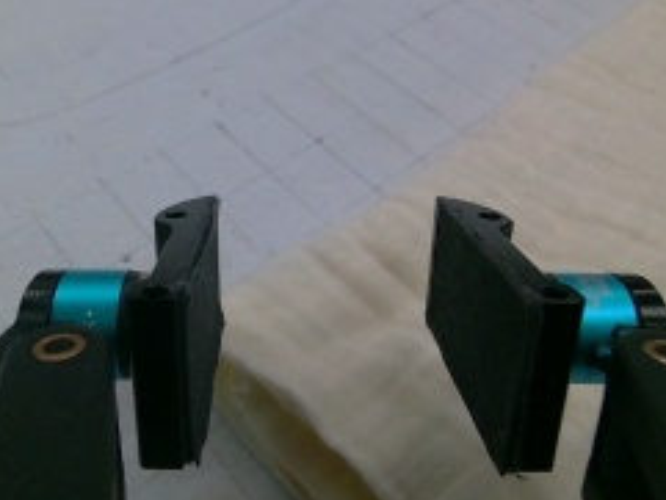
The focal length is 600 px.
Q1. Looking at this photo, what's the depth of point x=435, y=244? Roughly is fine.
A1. about 105 millimeters

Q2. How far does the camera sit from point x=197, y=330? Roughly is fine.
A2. about 79 millimeters

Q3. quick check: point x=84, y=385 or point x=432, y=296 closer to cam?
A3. point x=84, y=385

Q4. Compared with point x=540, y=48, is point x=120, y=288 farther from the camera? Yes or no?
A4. no

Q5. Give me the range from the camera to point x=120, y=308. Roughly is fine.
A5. about 76 millimeters

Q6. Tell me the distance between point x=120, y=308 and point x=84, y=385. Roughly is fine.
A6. about 18 millimeters

